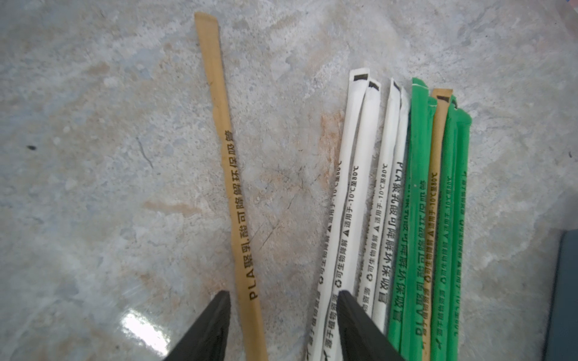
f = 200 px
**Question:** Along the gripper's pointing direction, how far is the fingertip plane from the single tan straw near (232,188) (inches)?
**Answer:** 1.6 in in the pointing direction.

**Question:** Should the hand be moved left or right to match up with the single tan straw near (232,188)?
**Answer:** It's left for the single tan straw near (232,188).

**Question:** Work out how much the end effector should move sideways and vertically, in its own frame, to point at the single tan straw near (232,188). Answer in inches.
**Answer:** The gripper should go 1.2 in left and 1.3 in up.

